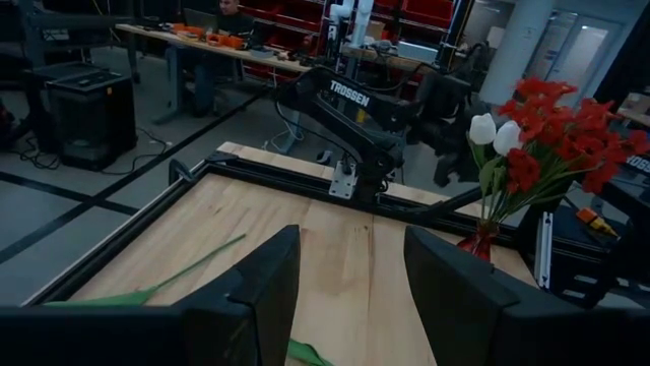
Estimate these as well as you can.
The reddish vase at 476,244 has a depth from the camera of 60.6 cm.
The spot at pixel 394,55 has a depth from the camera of 262.3 cm.
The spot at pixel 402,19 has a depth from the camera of 368.4 cm.
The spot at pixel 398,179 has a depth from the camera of 287.9 cm.
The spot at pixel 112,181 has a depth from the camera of 208.1 cm.
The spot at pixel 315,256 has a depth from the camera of 58.1 cm.
